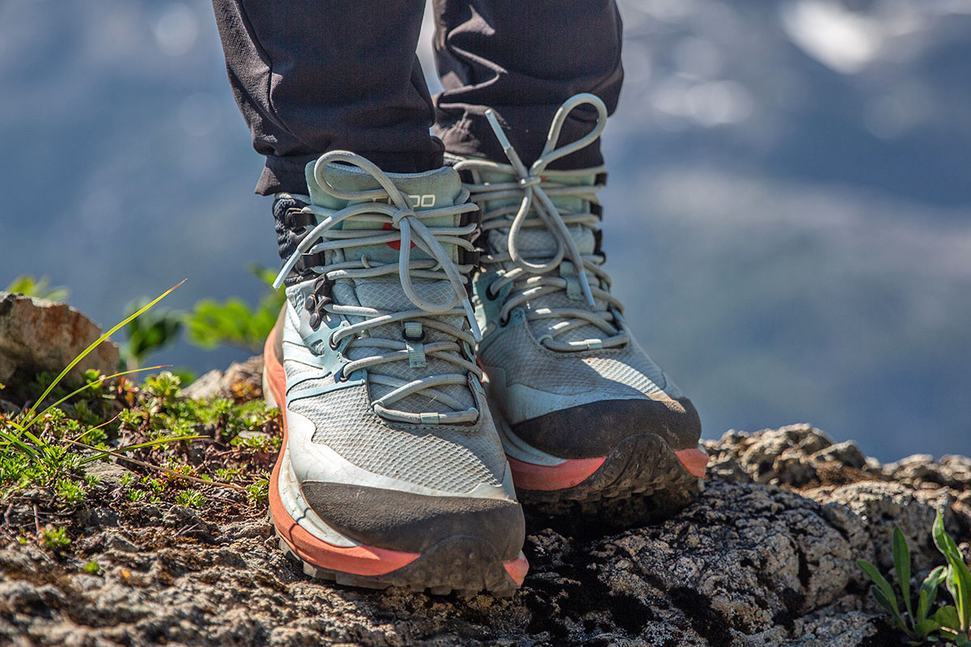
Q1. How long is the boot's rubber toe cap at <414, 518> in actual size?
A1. 9 centimeters

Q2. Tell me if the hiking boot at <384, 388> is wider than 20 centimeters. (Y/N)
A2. N

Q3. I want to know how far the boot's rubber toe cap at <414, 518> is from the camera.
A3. 51 centimeters

